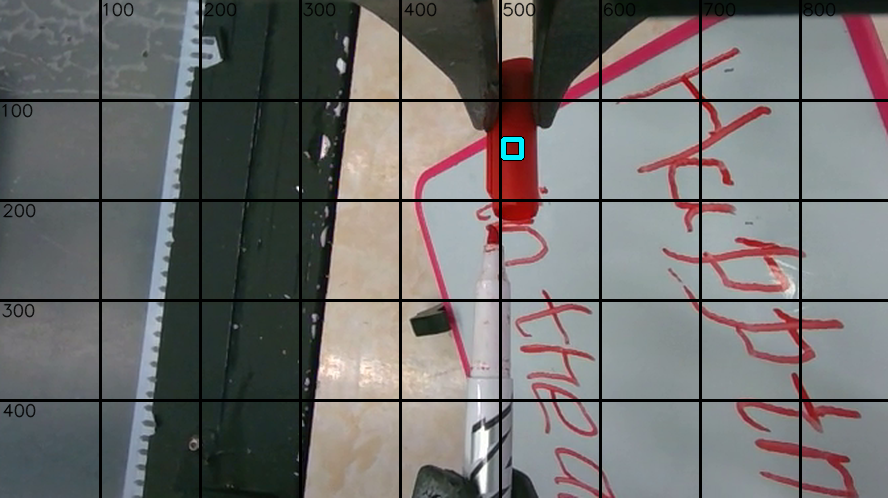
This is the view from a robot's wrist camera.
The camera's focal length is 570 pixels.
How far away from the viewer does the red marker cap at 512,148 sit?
137 millimeters

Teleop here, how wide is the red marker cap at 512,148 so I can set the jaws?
12 millimeters

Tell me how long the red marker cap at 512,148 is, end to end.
41 millimeters

